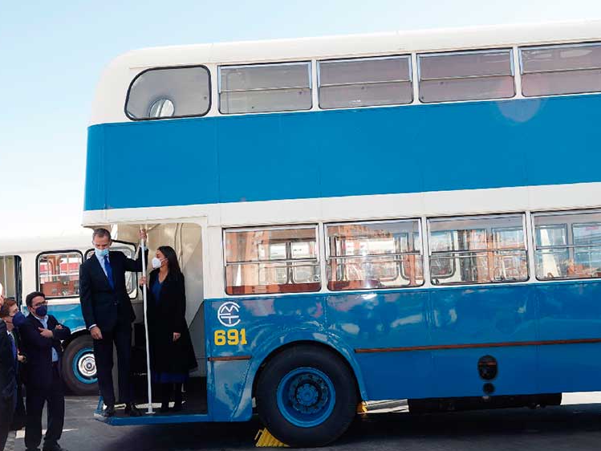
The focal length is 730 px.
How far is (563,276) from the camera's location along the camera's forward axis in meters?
7.74

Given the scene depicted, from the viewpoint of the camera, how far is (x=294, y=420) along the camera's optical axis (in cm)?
781

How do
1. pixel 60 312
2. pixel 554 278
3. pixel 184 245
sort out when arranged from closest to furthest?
pixel 554 278, pixel 184 245, pixel 60 312

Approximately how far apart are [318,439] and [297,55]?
13.7 feet

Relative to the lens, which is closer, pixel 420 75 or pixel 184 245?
pixel 420 75

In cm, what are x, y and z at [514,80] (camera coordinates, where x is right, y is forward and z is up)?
(235, 796, 159)

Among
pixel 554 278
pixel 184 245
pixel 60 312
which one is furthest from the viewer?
pixel 60 312

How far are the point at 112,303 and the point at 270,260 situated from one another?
6.00ft

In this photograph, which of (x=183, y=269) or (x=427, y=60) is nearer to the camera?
(x=427, y=60)

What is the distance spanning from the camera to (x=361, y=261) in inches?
310

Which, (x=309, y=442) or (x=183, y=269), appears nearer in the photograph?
(x=309, y=442)

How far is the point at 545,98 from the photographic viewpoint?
7.93 m

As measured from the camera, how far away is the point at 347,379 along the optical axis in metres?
7.71

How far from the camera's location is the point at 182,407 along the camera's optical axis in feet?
27.1

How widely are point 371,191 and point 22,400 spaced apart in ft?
13.1

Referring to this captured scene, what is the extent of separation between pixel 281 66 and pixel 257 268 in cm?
226

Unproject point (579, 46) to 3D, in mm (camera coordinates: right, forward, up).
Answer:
(3062, 7924, 1958)

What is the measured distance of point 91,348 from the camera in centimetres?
1329

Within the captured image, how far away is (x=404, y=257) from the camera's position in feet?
25.7

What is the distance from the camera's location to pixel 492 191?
25.7ft

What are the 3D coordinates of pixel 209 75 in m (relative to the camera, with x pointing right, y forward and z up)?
(-1.00, 8.19, 1.66)

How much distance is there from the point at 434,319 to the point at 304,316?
1.39 metres

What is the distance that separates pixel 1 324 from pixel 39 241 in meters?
9.36
